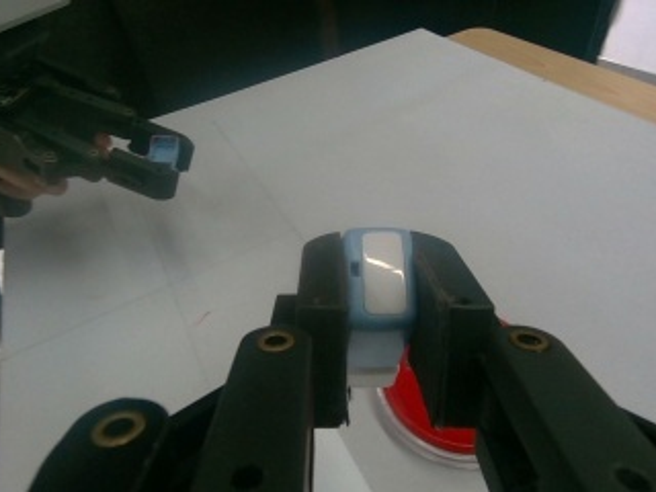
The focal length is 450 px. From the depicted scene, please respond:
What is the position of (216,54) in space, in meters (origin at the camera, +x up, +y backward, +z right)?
(0.465, -1.080, -0.270)

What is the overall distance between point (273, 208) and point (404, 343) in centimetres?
26.1

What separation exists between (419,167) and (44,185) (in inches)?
10.22

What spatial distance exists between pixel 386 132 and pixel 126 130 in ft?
0.700

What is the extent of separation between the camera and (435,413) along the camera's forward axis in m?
0.078

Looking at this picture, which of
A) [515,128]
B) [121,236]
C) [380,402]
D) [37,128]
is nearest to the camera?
[380,402]

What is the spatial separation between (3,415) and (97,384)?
0.169 ft

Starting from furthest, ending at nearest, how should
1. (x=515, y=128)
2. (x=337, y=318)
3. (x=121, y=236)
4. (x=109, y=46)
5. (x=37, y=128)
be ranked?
(x=109, y=46) > (x=515, y=128) > (x=121, y=236) > (x=37, y=128) > (x=337, y=318)

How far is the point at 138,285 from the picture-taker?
30.1 centimetres

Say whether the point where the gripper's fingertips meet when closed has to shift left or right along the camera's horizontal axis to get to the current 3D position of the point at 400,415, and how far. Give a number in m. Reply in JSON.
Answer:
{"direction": "right", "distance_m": 0.022}

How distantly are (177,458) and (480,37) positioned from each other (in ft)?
2.012

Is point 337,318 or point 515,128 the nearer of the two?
point 337,318

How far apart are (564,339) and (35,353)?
0.305 m

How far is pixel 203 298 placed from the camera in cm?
28.6

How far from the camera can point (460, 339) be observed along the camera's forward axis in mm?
74

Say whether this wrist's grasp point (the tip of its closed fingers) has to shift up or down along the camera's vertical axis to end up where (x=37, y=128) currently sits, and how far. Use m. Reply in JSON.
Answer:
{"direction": "up", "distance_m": 0.072}

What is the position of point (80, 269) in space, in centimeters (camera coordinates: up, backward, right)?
(-1.7, -32.0, -17.7)

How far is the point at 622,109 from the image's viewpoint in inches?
15.97

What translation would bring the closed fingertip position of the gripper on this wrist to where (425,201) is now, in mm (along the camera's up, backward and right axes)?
(39, -211, 60)

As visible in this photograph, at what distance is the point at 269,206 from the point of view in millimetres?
344

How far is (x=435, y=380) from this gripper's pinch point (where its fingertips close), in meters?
0.040

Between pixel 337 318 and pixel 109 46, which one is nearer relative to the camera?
pixel 337 318

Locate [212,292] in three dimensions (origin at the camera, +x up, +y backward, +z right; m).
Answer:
(-0.030, -0.289, -0.075)

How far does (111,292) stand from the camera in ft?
0.984

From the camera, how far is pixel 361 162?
368 millimetres

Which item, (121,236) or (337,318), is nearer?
(337,318)

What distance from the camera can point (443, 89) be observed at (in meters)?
0.439
